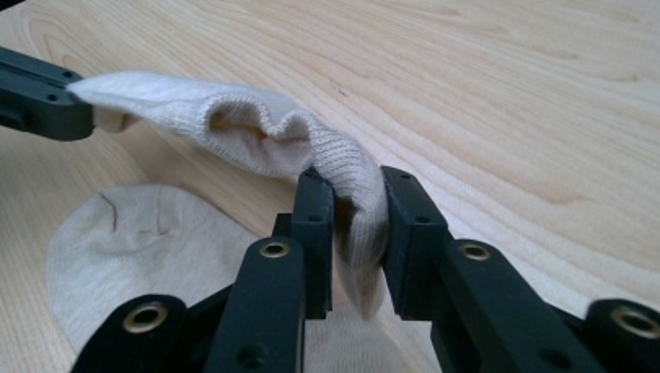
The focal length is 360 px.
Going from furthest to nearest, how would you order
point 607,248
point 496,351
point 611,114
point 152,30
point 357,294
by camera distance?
point 152,30
point 611,114
point 607,248
point 357,294
point 496,351

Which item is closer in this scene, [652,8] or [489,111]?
[489,111]

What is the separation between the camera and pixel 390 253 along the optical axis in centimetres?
8.9

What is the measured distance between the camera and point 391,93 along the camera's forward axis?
8.39 inches

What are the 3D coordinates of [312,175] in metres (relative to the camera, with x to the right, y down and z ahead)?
(-0.005, -0.003, 0.100)

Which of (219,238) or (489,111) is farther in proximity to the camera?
(489,111)

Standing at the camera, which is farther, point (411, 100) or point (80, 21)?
point (80, 21)

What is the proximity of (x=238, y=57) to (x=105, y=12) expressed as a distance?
0.16 m

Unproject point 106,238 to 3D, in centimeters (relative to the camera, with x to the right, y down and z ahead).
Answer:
(-10.7, 2.5, 16.8)

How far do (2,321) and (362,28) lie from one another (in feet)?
0.86

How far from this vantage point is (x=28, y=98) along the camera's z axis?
0.403ft

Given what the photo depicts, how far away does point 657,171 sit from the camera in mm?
166

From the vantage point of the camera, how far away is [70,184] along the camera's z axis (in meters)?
0.20

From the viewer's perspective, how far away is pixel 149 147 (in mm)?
207

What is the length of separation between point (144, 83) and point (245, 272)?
0.09m

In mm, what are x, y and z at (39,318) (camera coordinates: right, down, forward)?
(-128, 58, 154)

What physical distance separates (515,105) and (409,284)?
161 mm

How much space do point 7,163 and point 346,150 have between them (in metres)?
0.23

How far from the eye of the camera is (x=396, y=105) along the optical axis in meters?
0.21

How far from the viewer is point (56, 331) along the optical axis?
0.492 feet

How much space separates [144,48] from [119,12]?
7.2 centimetres

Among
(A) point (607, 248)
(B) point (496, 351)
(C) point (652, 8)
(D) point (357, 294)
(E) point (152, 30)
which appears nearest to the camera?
(B) point (496, 351)

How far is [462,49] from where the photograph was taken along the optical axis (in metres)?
0.23
